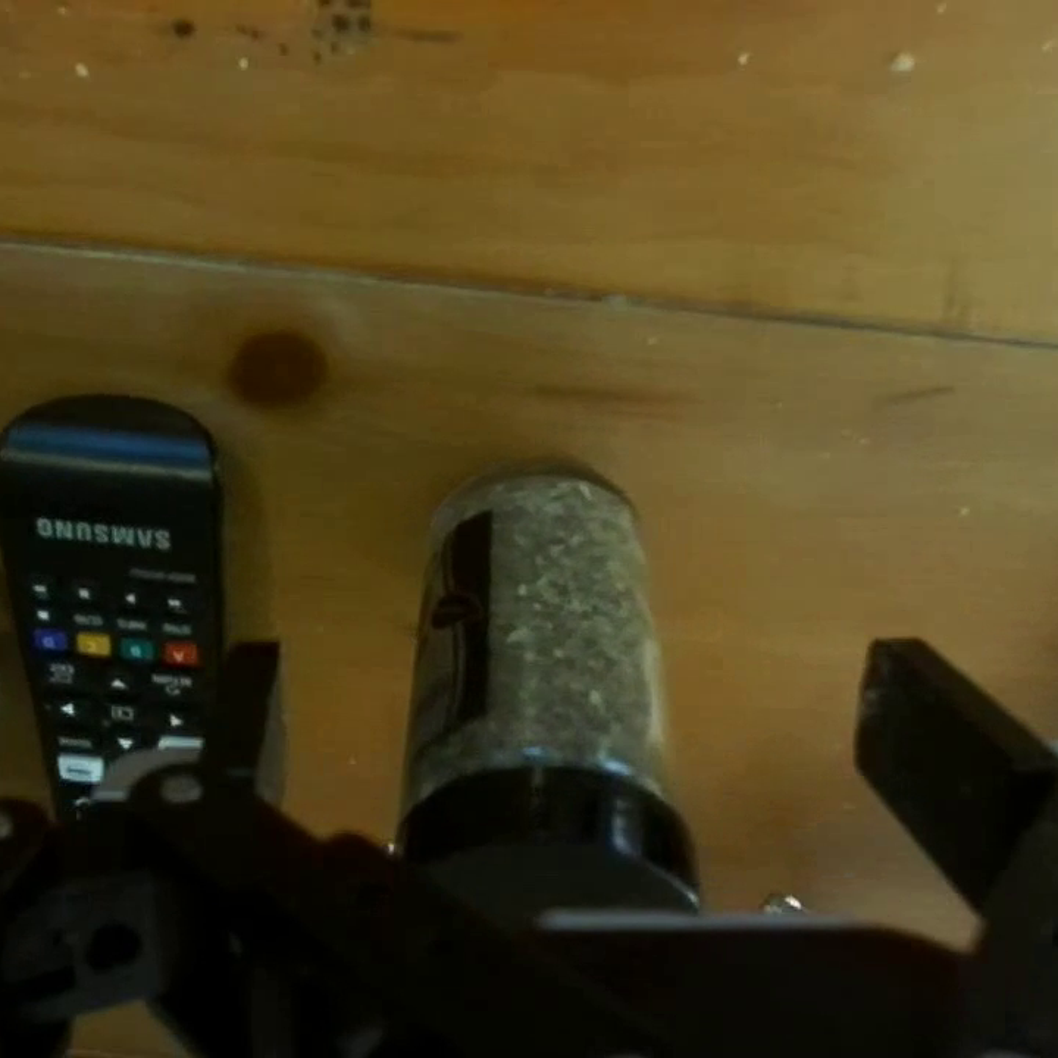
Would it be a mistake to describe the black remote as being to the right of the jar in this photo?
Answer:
yes
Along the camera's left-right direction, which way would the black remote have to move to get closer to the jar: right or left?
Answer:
right
